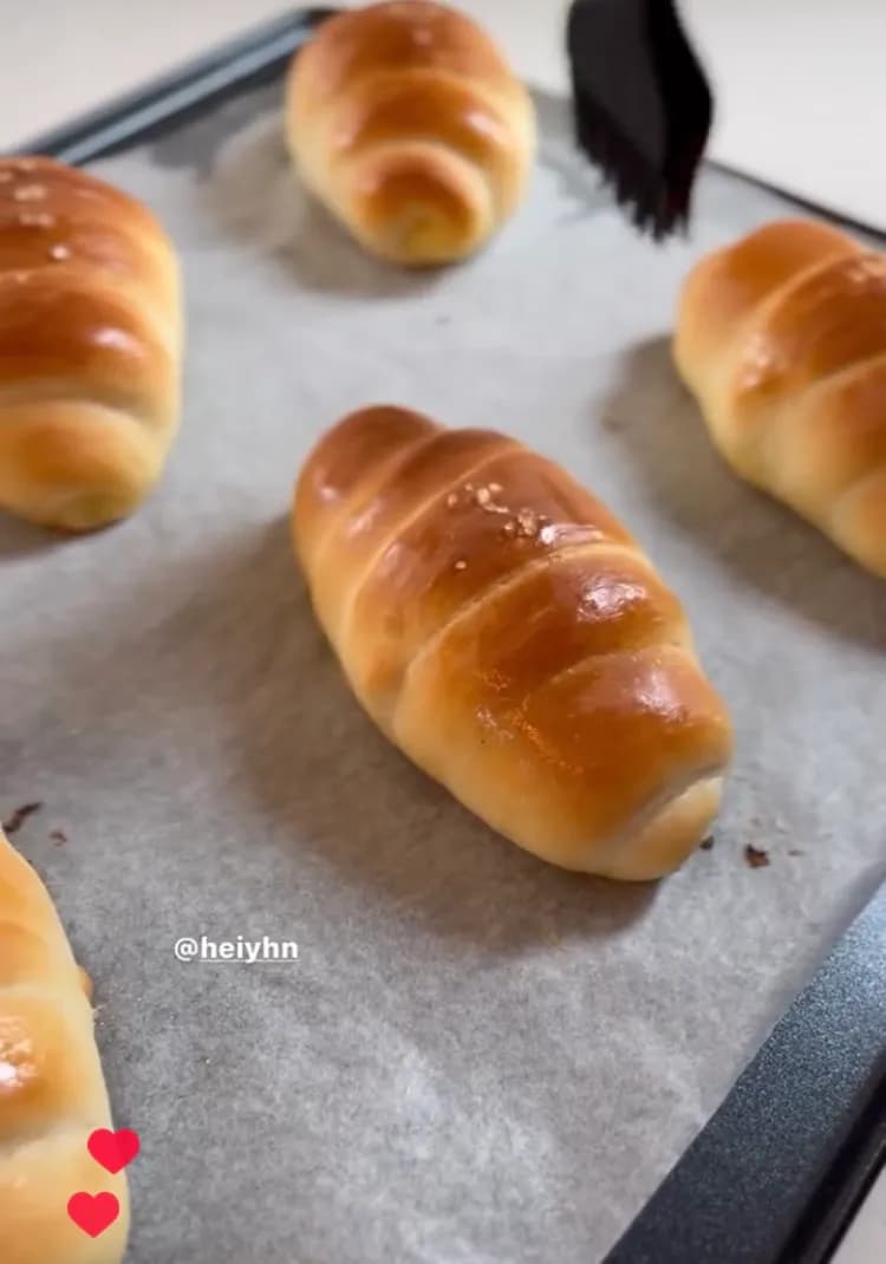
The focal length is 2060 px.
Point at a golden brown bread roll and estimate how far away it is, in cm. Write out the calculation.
Location: (512, 643)
Endpoints: (330, 434), (690, 851)
Apparent span = √((690 − 330)² + (851 − 434)²) = 551 px
True span ≈ 10.5 cm
Distance = focal length × true span / apparent span = 2060 × 10.5 / 551 = 39.3 cm
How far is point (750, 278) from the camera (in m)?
0.461
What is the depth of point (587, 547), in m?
0.401
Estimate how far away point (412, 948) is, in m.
0.377
